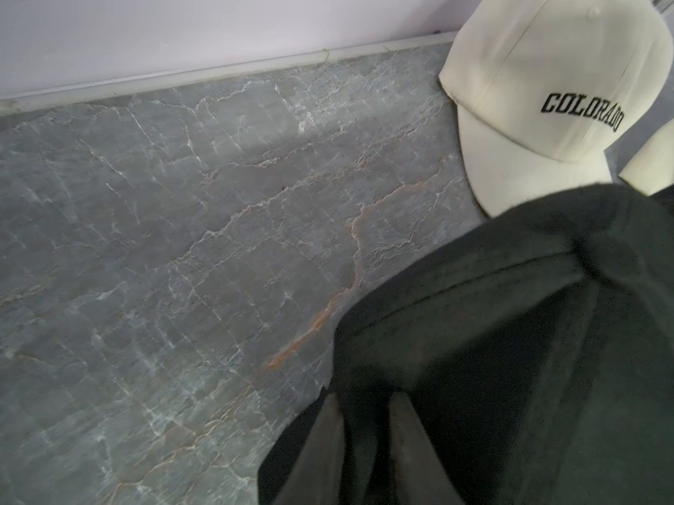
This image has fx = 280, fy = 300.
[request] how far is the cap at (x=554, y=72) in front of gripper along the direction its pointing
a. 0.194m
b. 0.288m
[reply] a. 0.194m
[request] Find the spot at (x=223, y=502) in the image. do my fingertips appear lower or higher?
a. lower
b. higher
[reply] b. higher
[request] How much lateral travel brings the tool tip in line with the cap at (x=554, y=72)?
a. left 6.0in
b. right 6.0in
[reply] b. right 6.0in
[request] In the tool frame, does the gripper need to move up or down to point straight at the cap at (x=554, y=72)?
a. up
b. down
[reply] a. up
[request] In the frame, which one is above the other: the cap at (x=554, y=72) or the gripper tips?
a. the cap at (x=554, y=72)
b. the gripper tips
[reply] a. the cap at (x=554, y=72)
